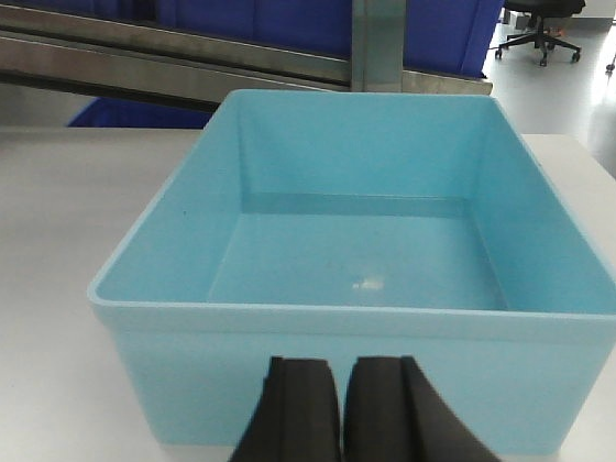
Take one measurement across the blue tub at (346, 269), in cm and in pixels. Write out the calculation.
Real size ≈ 24.2 cm
Opposite edges: (105, 263), (611, 277)
Apparent size = √((611 − 105)² + (277 − 263)²) = 506 px
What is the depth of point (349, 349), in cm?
25.3
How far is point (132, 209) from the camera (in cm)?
50.9
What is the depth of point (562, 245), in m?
0.32
